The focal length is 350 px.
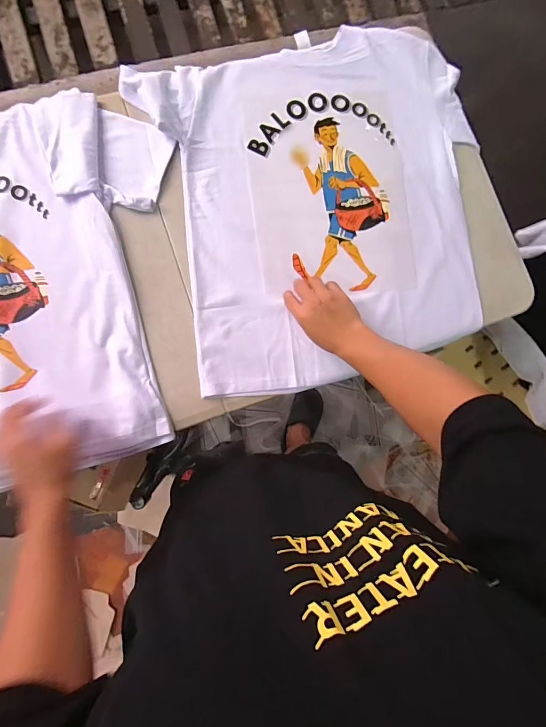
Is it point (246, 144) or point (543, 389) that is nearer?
point (246, 144)

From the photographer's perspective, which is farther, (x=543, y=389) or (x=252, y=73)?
(x=543, y=389)

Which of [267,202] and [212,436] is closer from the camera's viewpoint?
[267,202]

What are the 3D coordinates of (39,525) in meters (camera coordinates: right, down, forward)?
(-0.271, 0.188, 0.408)

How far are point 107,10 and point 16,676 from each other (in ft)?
7.018

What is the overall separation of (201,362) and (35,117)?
0.502m

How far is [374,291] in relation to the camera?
62.8 cm

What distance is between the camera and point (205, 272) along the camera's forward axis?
0.596 metres

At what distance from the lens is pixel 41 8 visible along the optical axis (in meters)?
1.430

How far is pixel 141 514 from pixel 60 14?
79.12 inches

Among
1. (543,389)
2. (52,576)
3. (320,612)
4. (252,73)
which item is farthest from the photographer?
(543,389)

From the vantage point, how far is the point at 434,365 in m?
0.384

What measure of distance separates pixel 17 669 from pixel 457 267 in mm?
799

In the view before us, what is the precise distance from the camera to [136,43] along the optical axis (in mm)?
1475

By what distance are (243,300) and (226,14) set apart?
5.435 feet

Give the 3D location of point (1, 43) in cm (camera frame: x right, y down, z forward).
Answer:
(-109.2, -128.7, 141.4)

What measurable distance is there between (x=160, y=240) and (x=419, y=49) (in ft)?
2.027

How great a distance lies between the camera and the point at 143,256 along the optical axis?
596 mm

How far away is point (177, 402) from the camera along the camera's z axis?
0.571 meters

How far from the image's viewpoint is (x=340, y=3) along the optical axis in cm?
154.1

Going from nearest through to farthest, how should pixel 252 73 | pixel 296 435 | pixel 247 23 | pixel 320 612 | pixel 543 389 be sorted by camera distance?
1. pixel 320 612
2. pixel 252 73
3. pixel 543 389
4. pixel 296 435
5. pixel 247 23

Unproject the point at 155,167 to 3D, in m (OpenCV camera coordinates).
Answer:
(-0.205, -0.340, 0.609)

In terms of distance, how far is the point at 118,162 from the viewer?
607 millimetres
